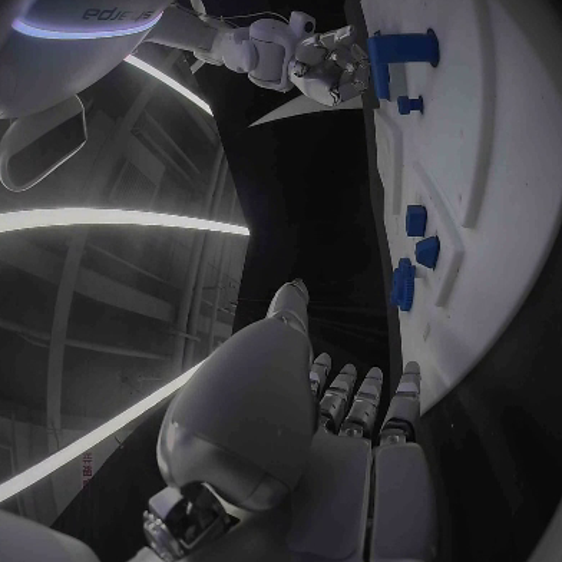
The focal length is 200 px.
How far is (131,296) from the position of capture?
161.7cm

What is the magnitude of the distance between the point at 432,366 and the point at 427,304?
0.04m

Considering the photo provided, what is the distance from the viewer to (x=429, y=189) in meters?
0.12

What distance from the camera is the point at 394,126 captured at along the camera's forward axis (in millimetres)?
193

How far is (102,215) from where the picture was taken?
3.128 ft

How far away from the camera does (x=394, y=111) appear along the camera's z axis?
0.610ft

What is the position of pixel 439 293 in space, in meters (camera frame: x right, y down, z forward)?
(0.109, 0.004, 0.109)

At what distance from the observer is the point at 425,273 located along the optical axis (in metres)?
0.15

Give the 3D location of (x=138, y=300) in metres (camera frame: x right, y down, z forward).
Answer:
(-1.483, 0.134, 1.693)

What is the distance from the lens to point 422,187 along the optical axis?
0.13 meters

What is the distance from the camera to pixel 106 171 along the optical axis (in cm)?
139.9

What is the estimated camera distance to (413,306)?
18.8cm

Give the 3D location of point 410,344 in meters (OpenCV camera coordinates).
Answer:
(0.150, 0.055, 0.191)
